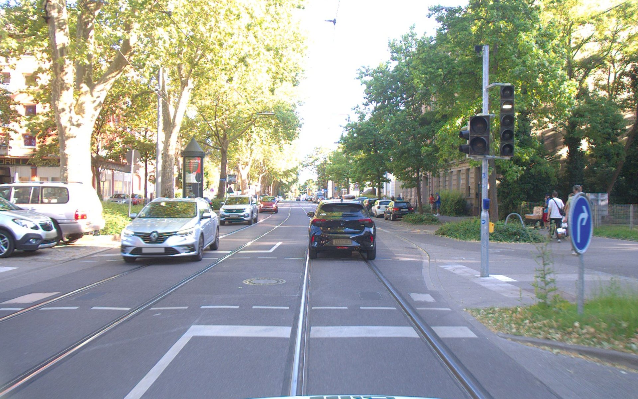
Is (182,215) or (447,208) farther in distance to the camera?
(447,208)

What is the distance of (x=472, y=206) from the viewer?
40.9m

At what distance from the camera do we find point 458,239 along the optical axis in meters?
19.5

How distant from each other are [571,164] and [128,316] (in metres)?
30.5

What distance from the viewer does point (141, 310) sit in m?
7.19

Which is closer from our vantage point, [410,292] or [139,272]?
[410,292]

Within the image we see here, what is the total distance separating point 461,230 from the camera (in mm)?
21403

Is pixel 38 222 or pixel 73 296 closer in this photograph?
pixel 73 296

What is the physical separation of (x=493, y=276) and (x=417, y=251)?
4957 millimetres

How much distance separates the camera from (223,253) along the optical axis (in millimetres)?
14289

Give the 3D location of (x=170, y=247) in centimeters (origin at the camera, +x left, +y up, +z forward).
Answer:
(350, -111, 1226)

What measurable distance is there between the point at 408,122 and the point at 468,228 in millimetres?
12121

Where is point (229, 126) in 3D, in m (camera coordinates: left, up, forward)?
(9.68, 6.72, 54.50)

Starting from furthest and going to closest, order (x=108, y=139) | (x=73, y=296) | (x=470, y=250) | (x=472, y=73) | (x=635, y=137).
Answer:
(x=108, y=139) → (x=635, y=137) → (x=472, y=73) → (x=470, y=250) → (x=73, y=296)

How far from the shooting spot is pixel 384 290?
8.90 m

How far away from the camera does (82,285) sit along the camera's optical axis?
29.6ft

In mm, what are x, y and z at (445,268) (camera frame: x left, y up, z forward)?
(-2677, -1523, 11838)

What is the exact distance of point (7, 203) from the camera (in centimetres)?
1448

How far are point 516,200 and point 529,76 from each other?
1414cm

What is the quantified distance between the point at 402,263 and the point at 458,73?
12.3 meters

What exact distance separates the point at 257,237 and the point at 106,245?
17.0 feet

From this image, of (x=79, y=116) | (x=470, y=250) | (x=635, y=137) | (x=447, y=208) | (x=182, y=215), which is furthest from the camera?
(x=447, y=208)

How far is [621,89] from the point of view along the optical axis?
3399cm
